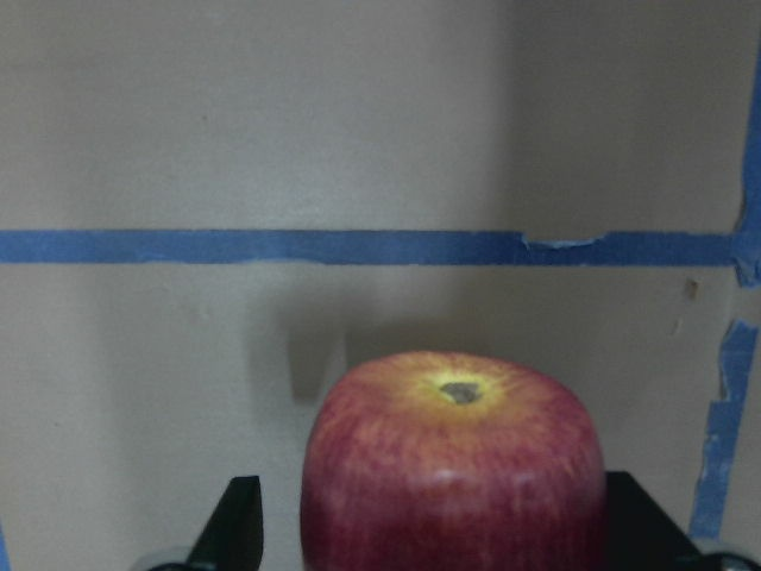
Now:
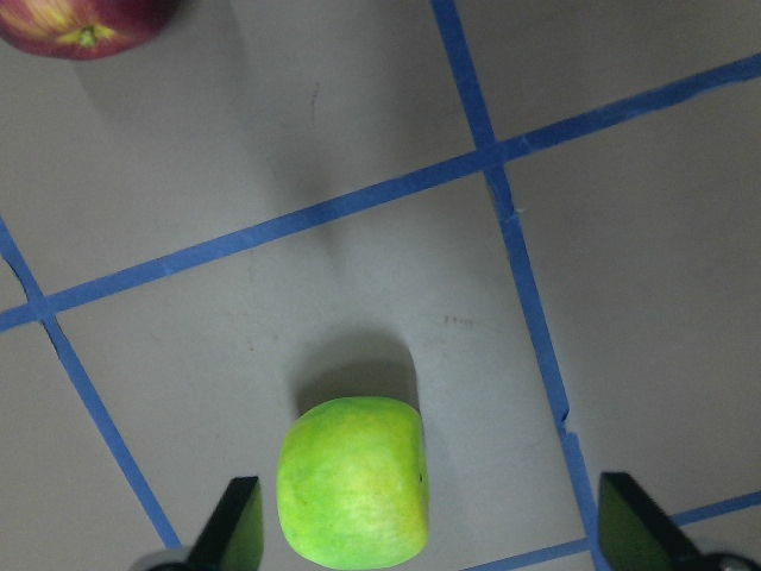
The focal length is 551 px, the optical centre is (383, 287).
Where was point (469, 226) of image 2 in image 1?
out of view
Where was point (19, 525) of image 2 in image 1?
out of view
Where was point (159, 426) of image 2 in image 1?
out of view
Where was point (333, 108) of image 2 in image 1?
out of view
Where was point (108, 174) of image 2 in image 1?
out of view
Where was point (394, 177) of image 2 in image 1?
out of view
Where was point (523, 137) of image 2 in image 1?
out of view
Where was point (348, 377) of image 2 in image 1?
out of view
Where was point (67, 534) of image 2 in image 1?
out of view
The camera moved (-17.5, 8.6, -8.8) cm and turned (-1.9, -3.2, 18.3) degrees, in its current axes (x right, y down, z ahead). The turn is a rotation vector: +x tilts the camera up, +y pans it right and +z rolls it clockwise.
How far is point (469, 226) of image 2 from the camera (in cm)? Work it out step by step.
Match in image 1: out of view, so can't triangulate
Estimated depth ≈ 26.8 cm
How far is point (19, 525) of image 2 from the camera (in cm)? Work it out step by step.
Match in image 1: out of view, so can't triangulate
Estimated depth ≈ 32.1 cm
